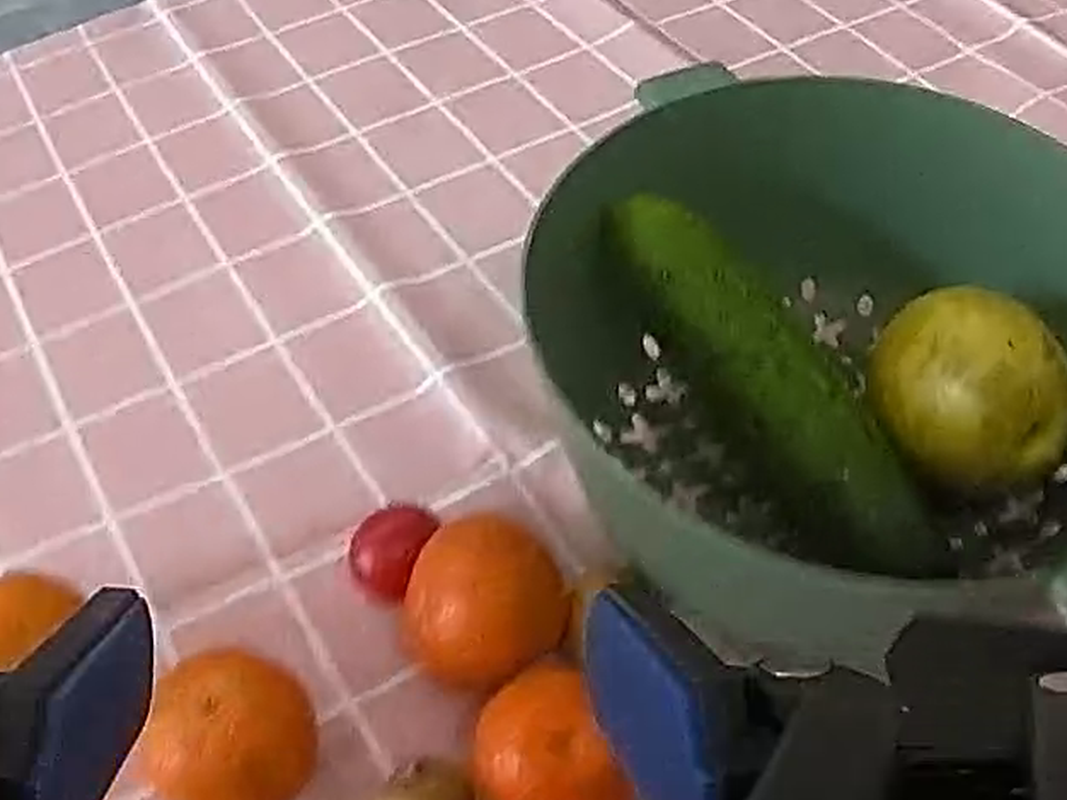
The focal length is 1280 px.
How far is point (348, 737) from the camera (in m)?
0.329
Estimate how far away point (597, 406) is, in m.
0.384
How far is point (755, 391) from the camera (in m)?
0.342
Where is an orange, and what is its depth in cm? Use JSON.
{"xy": [234, 722], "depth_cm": 29.8}
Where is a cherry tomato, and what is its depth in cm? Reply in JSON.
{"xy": [384, 544], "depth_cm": 34.9}
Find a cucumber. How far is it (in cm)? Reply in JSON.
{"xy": [772, 391], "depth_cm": 34.0}
